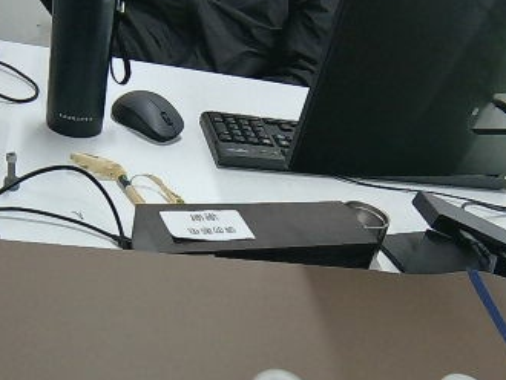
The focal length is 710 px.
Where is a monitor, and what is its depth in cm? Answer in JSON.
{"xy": [469, 5], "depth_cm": 58.4}
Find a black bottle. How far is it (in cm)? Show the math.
Pixel: (85, 0)
Edges: (50, 34), (111, 38)
Apparent size = √((111 − 50)² + (38 − 34)²) = 61 px
True size ≈ 7.0 cm
Distance from the camera = focal length × true size ÷ apparent size = 710 × 7.0 ÷ 61 = 81.5 cm
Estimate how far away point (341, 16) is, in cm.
55.1
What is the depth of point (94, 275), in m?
0.501
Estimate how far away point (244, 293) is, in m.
0.523
